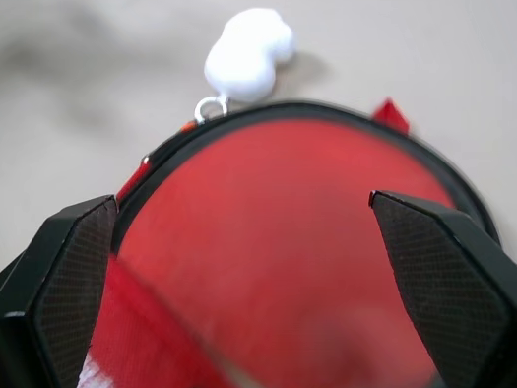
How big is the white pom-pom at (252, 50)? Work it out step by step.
True size: about 6.6 cm
Edge pixels: (225, 95), (276, 12)
Size in pixels = sqrt((276 - 225)^2 + (95 - 12)^2) = 97 px
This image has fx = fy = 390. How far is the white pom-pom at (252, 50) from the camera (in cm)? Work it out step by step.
Distance from the camera = focal length * true size / size in pixels = 390 * 6.6 / 97 = 26.5 cm
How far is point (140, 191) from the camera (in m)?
0.212
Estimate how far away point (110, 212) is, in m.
0.100
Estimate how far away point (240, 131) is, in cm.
22.6
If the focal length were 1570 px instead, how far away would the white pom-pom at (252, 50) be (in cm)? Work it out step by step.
Distance from the camera = focal length * true size / size in pixels = 1570 * 6.6 / 97 = 106.8 cm
